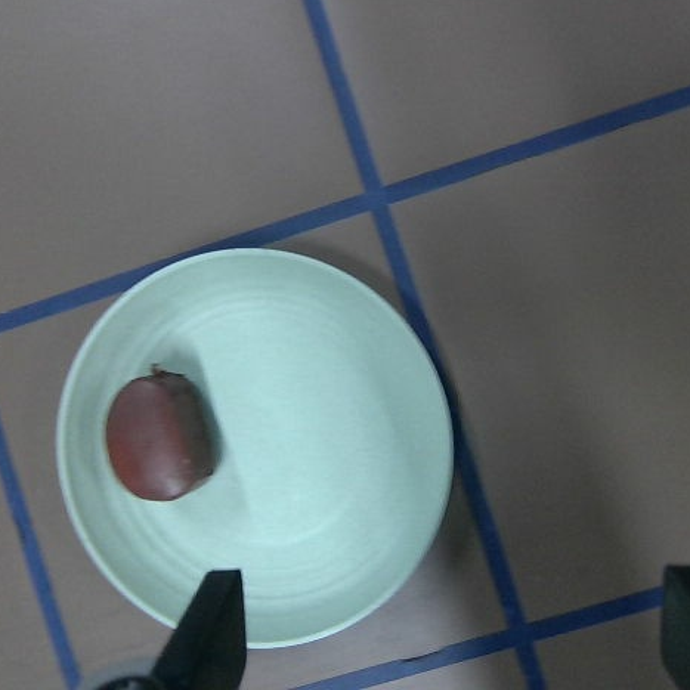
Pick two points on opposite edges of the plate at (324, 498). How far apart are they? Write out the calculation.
True span ≈ 20.8 cm
Edge pixels: (62, 395), (446, 495)
Span in pixels = √((446 - 62)² + (495 - 395)²) = 397 px
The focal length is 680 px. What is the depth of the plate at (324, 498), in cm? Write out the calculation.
Depth = focal length · true span / span in pixels = 680 · 20.8 / 397 = 35.6 cm
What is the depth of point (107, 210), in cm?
37.4
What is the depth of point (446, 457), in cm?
34.4
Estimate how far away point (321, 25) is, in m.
0.365
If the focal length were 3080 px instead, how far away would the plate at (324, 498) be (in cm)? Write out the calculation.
Depth = focal length · true span / span in pixels = 3080 · 20.8 / 397 = 161.4 cm
